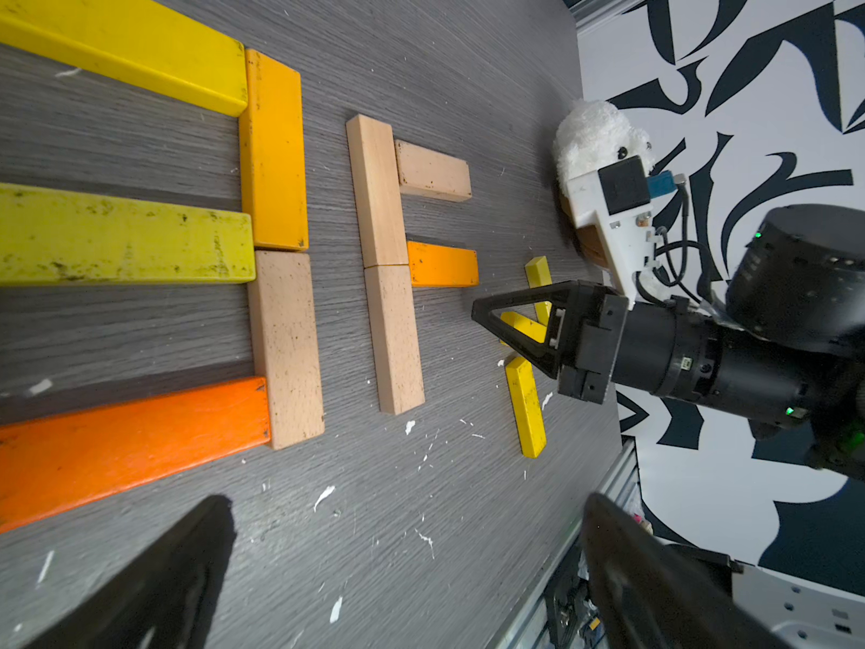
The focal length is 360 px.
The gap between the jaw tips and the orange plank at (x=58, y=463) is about 11.3 cm.
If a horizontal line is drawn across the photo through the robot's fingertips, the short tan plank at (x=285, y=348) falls above it.
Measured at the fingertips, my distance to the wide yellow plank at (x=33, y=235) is 14.2 cm.
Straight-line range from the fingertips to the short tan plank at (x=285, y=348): 10.5 cm.
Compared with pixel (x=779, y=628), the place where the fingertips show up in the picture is higher.
